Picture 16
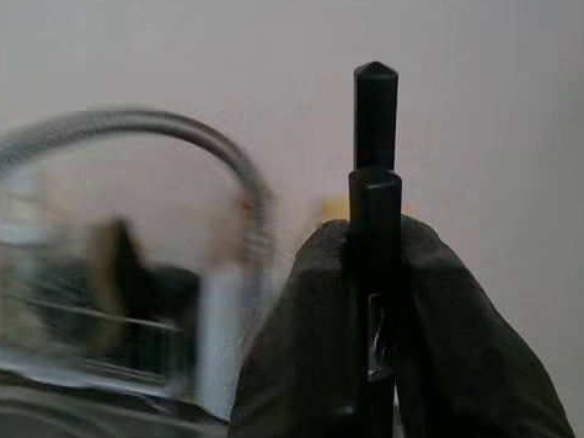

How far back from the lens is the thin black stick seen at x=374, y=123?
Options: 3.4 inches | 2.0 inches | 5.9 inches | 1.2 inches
3.4 inches
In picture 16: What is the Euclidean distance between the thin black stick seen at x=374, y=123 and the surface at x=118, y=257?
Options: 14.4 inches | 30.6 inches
14.4 inches
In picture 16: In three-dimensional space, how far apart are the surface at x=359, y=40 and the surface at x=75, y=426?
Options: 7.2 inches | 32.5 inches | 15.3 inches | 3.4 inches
15.3 inches
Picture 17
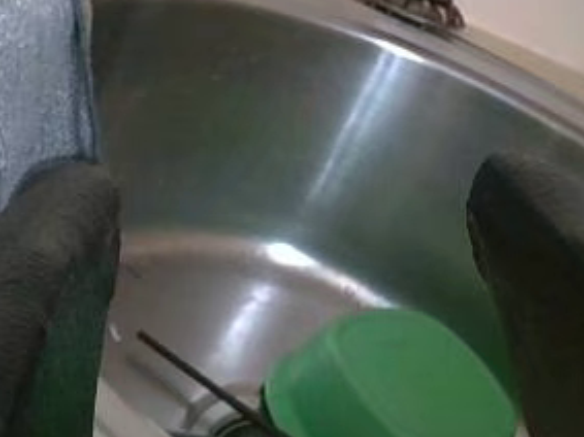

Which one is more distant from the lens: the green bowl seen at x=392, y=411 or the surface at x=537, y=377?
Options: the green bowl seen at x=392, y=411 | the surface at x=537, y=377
the green bowl seen at x=392, y=411
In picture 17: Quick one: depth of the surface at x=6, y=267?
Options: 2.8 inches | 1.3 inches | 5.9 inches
2.8 inches
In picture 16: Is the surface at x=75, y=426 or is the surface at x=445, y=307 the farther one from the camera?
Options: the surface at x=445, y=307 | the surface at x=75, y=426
the surface at x=75, y=426
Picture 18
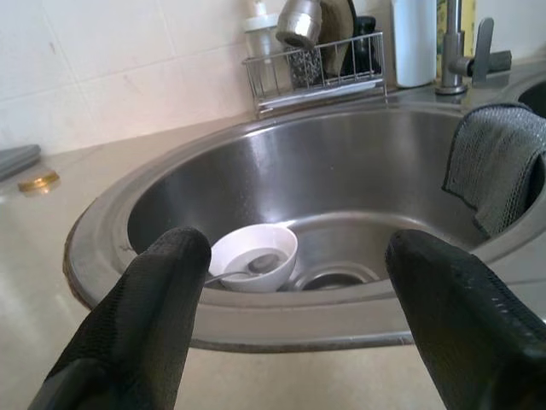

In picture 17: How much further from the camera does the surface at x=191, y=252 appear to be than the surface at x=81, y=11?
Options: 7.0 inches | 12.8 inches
7.0 inches
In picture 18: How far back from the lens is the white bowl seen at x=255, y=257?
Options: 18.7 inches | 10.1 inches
18.7 inches
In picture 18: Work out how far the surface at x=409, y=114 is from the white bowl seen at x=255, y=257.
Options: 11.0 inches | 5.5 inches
11.0 inches
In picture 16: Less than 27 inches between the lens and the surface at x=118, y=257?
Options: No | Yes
Yes
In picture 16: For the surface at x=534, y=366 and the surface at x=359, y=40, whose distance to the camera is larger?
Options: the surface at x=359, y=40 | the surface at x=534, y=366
the surface at x=359, y=40
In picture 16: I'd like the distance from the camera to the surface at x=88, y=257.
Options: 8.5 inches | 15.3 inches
15.3 inches
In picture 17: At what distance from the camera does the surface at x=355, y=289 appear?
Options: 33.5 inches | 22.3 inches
22.3 inches
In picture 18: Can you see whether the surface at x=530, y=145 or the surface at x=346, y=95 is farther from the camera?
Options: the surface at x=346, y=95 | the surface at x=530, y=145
the surface at x=346, y=95
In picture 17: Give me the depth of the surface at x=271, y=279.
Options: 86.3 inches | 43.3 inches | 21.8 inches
21.8 inches
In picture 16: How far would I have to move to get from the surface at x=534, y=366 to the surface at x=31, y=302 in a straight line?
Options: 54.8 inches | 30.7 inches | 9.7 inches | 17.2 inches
17.2 inches
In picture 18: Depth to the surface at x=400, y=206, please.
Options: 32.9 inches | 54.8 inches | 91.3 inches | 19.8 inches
19.8 inches
